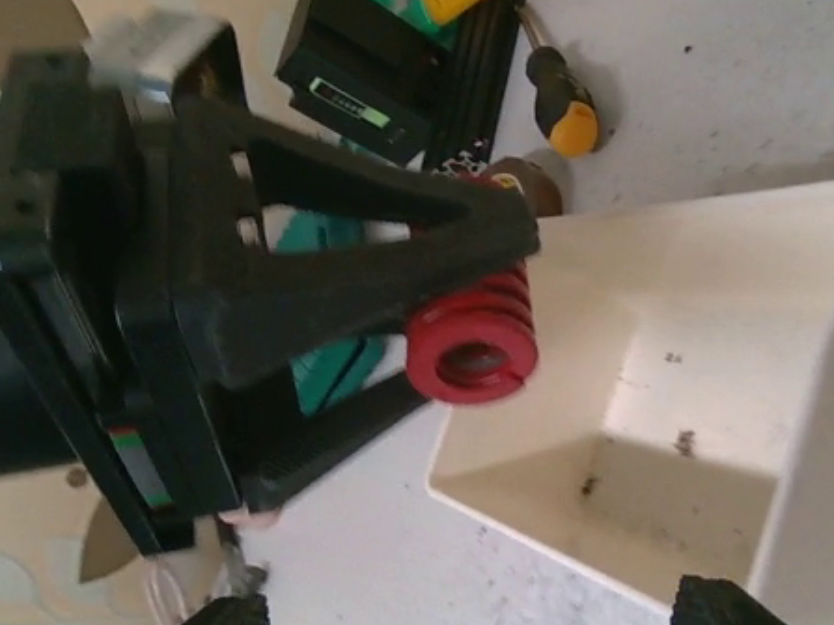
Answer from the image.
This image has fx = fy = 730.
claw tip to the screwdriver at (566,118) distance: 315 millimeters
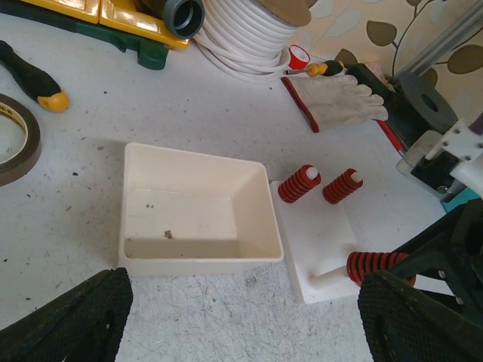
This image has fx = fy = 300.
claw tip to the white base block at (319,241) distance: 305 millimeters
